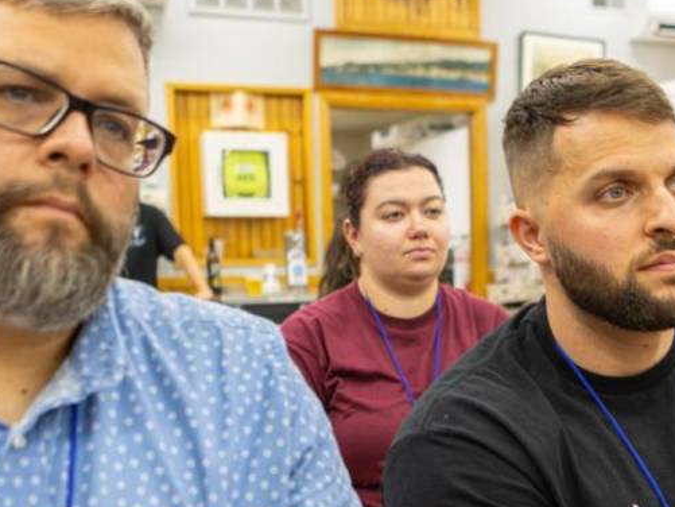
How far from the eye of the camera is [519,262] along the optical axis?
288 inches

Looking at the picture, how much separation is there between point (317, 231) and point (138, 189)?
241 inches

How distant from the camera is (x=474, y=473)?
122 centimetres

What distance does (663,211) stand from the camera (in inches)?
51.9

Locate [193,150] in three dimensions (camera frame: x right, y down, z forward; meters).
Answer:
(-0.90, -0.66, 7.06)

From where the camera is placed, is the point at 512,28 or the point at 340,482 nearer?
the point at 340,482

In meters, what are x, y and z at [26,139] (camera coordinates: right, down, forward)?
(-0.28, -0.10, 1.04)

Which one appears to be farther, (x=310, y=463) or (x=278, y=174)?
(x=278, y=174)

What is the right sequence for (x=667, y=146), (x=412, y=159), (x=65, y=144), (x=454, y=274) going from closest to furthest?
(x=65, y=144), (x=667, y=146), (x=412, y=159), (x=454, y=274)

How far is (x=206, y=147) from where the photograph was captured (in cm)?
708

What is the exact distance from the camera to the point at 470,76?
24.4ft

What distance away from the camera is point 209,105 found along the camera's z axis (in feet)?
23.4

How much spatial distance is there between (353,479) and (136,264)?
3.92 meters

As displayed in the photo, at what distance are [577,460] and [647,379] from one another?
0.17 meters

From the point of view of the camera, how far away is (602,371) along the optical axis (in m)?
1.36

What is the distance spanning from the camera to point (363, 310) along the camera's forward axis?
2.50 meters

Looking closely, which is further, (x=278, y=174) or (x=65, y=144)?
(x=278, y=174)

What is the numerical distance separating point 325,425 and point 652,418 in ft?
1.51

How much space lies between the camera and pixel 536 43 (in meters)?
7.59

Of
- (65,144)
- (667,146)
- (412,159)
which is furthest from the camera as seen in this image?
(412,159)

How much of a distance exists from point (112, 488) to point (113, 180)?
0.31 m

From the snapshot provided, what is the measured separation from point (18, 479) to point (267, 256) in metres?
6.20

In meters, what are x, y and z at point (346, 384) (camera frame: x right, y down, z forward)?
(0.03, 0.30, 2.39)
